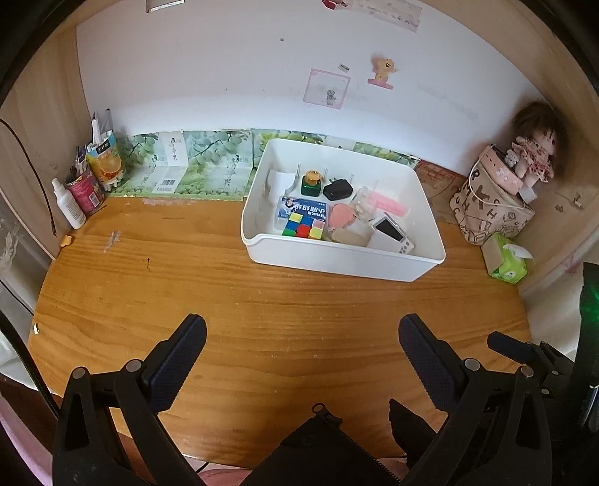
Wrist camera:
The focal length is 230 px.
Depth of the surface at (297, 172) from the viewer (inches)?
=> About 18.1 in
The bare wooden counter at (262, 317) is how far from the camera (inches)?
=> About 12.0 in
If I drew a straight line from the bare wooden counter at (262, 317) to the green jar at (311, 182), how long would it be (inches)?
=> About 10.1 in
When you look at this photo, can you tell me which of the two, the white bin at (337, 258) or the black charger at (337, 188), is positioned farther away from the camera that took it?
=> The black charger
